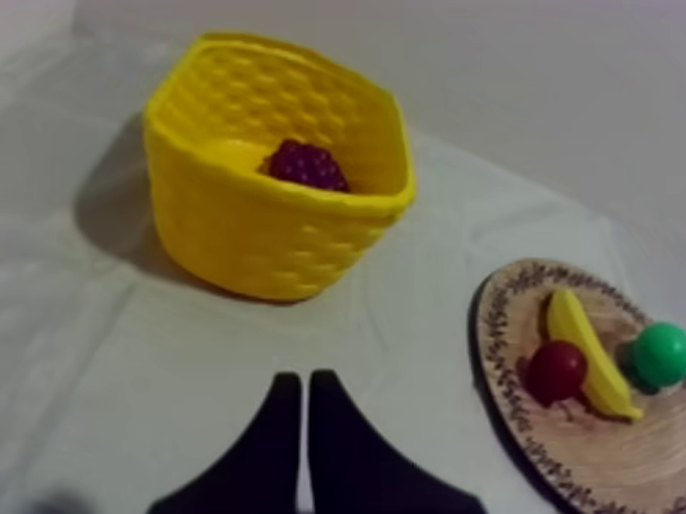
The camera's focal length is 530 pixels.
**Question:** With the gripper opened to 10 centimetres, will the yellow basket at 244,226 fit between the fingers?
**Answer:** no

